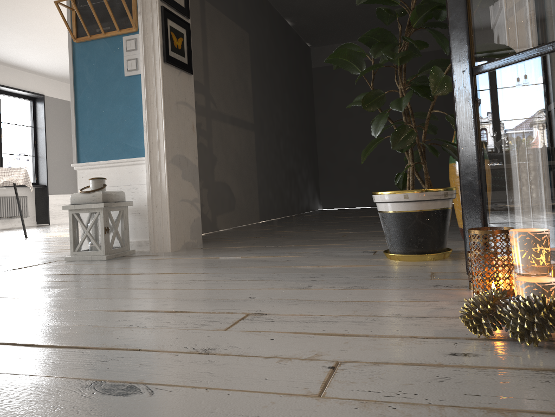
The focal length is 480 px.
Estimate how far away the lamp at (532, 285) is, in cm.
109.1
